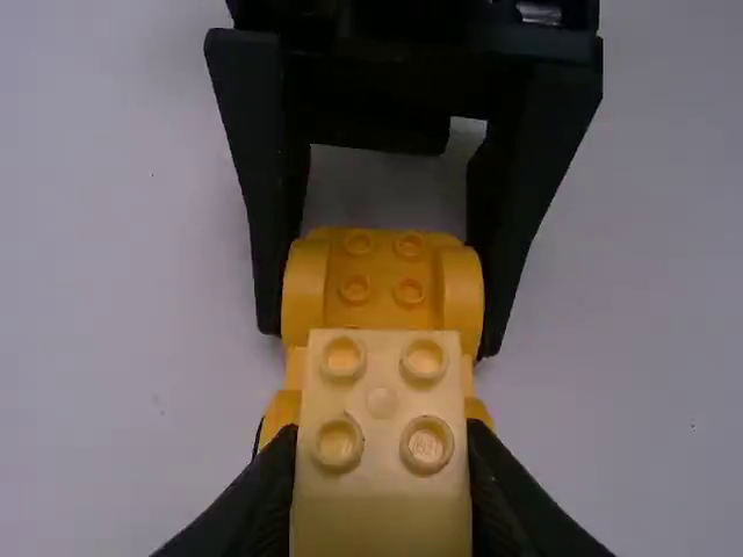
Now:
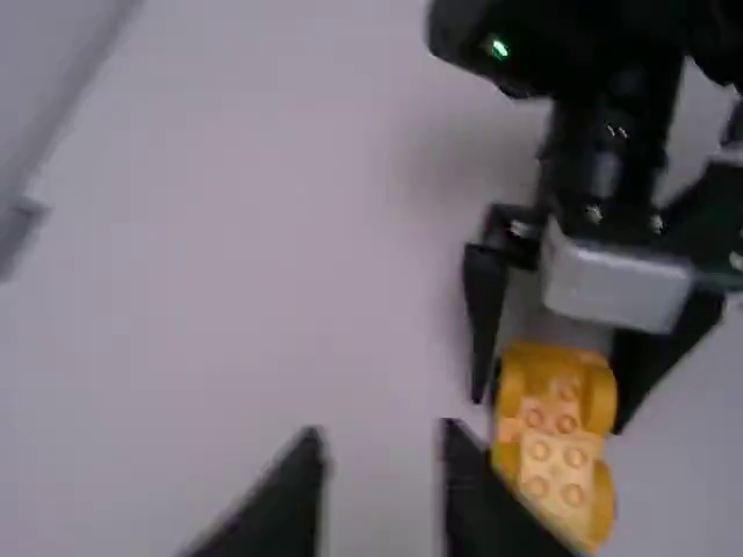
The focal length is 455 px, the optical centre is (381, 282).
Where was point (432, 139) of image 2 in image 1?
[211, 17]
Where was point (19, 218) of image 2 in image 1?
out of view
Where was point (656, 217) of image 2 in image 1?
moved
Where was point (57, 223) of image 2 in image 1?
out of view
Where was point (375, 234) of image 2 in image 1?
[109, 122]
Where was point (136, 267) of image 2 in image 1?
out of view
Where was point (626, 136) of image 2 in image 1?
out of view
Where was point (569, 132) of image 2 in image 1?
moved
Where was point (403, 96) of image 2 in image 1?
out of view
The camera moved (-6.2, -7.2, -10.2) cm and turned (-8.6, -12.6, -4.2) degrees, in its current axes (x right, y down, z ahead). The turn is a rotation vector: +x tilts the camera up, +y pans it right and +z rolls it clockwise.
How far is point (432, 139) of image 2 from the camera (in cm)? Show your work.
Match in image 1: (211, 17)
Lens distortion: small
Corrected for the turn = (211, 17) rotated by (8.6, 12.6, 4.2) degrees = (329, -75)
Shift in y = -75 - 139 = -214 px
Pixels from centre = -75 - 282 = -357 px
Depth = (focal length · move down - pixels from centre · move ahead) / shift = (455 · (-7.2) - (-357) · (-10.2)) / (-214) = (-3276 - 3641.4) / (-214) = -6917.4 / (-214) = 32.3 cm
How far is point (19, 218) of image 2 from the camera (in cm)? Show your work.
Match in image 1: out of view, so can't triangulate
Depth ≈ 34.1 cm
